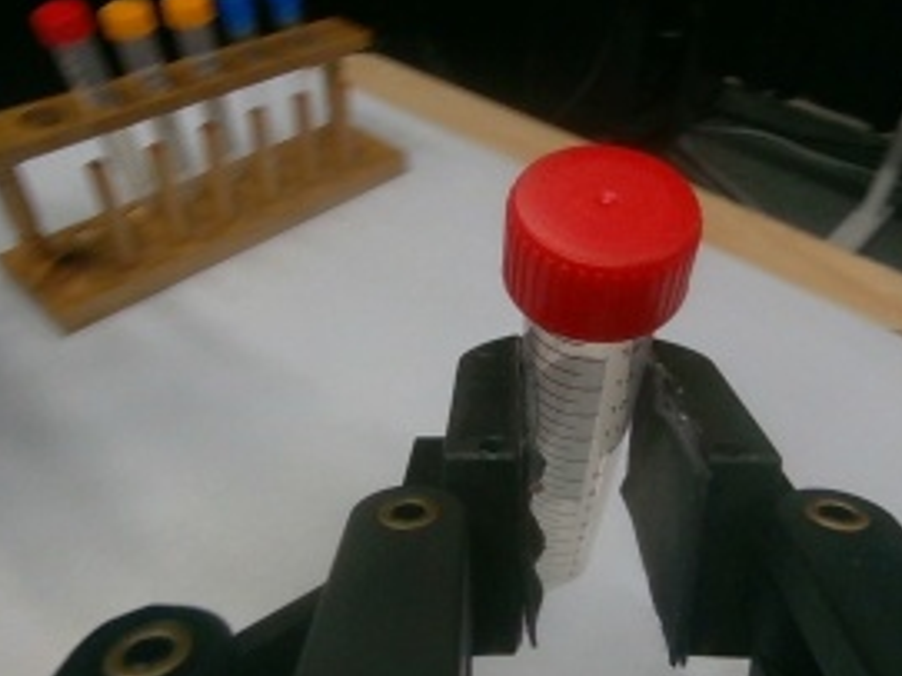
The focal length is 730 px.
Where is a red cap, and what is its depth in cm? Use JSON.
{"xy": [604, 208], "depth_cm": 6.6}
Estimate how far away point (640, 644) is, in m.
0.27
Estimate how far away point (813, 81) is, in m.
2.02
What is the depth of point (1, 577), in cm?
26.7
